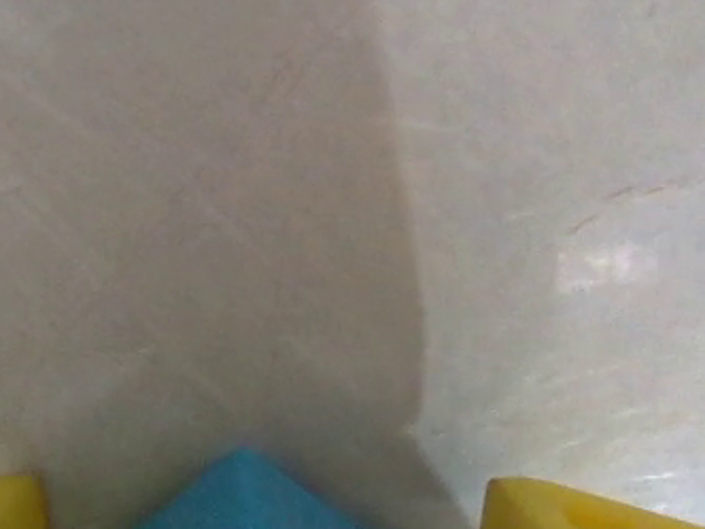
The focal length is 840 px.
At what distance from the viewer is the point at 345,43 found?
2.79 inches

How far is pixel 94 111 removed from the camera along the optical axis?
0.069 m

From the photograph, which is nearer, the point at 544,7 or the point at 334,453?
the point at 544,7

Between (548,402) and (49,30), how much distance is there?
65 mm

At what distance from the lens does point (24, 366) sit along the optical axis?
8.1 cm

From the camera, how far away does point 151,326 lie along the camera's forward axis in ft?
0.267

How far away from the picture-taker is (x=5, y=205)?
0.236ft

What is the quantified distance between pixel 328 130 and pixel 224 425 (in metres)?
0.035

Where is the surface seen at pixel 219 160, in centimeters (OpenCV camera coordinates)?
(-1.2, -0.9, 7.4)

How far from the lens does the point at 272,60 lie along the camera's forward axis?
70mm

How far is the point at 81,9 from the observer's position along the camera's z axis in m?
0.065

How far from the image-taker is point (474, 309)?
0.088 m

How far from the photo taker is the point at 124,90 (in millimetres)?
69

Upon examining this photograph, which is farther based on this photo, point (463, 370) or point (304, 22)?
point (463, 370)

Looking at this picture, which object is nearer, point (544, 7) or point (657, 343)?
point (544, 7)

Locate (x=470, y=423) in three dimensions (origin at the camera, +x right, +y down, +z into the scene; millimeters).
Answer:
(13, 17, 95)

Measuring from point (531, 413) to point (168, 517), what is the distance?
41 mm

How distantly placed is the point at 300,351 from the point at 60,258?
26mm

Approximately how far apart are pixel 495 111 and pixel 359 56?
0.046 feet

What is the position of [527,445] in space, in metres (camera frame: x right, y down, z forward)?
(0.020, 0.020, 0.099)

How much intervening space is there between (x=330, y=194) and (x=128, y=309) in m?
0.023
